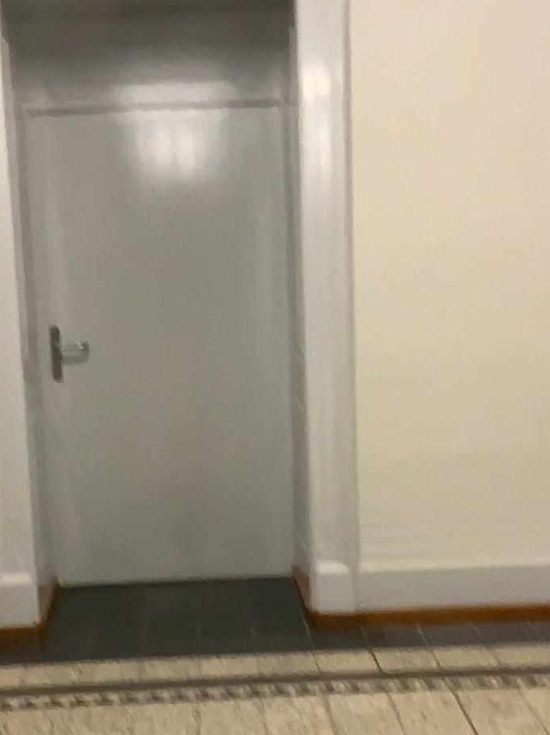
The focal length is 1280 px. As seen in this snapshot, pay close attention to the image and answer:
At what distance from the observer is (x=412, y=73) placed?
14.9 ft

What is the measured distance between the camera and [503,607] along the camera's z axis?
4755 mm

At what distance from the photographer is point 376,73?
455 centimetres

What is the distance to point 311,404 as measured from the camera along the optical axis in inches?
182

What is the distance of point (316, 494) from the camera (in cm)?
465

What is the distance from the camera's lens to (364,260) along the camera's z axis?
461cm
